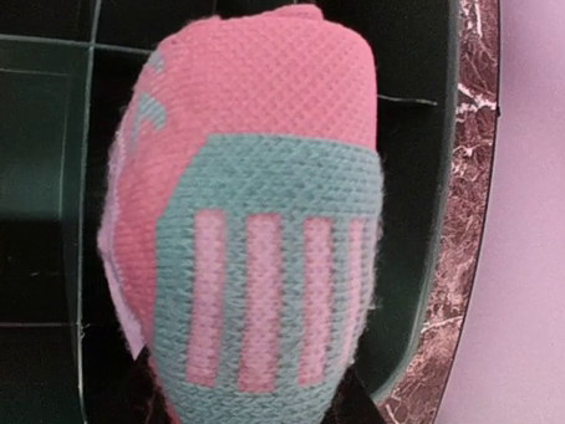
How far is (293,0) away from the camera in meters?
0.124

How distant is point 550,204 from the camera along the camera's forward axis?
0.340 m

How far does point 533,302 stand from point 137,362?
0.395 metres

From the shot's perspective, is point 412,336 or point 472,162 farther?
point 472,162

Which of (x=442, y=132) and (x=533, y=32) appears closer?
(x=442, y=132)

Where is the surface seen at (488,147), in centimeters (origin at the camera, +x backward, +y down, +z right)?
(-31.2, -4.9, 16.5)

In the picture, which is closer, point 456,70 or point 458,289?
point 456,70

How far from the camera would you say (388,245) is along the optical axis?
0.173 metres

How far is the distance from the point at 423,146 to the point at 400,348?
0.261ft

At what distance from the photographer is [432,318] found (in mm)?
311

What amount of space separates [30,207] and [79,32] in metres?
0.074

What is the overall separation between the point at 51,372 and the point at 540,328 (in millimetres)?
392

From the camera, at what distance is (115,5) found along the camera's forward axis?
152 millimetres

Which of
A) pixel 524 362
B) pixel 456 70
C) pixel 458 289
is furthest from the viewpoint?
pixel 524 362

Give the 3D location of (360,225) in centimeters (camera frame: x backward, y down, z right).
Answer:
(-6.0, 0.2, 1.1)

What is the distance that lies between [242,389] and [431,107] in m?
0.133

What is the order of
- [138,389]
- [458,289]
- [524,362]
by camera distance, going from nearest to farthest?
[138,389], [458,289], [524,362]

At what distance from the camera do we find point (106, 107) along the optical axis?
15.8cm

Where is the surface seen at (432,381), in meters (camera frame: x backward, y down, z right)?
(-0.335, 0.146, 0.131)

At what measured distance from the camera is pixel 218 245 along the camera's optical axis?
5.4 cm

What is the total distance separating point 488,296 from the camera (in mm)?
390

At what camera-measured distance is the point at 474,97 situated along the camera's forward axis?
0.957 feet

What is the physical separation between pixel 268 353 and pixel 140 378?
0.020 m
